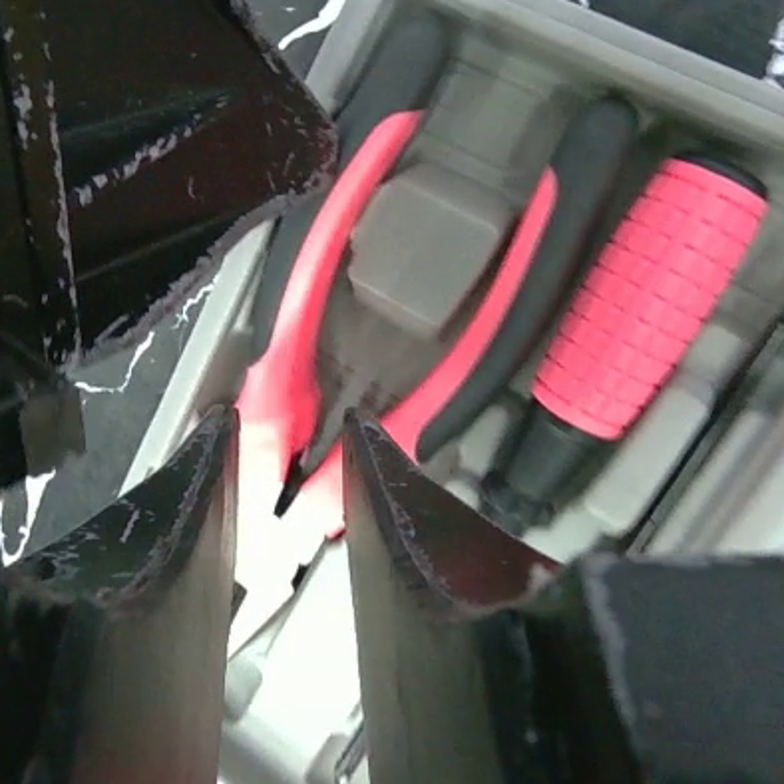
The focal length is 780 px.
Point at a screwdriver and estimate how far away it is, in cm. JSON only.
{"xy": [667, 263], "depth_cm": 14.2}
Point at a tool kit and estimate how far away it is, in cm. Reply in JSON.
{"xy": [615, 277], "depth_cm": 14.7}
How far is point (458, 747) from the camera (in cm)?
5.8
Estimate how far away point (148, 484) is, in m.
0.103
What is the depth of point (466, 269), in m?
0.161
